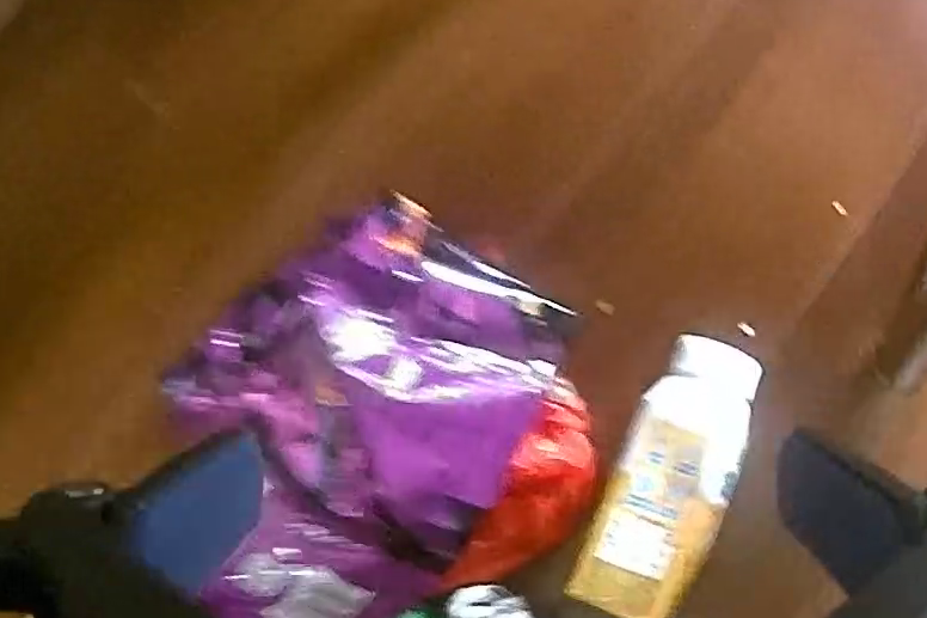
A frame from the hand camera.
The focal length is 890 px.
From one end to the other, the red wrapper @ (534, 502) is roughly 9.7 cm.
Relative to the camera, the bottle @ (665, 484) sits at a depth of 38.6 cm.
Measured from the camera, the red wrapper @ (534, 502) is 39.0 cm away.
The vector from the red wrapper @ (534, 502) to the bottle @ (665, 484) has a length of 6.0 cm.
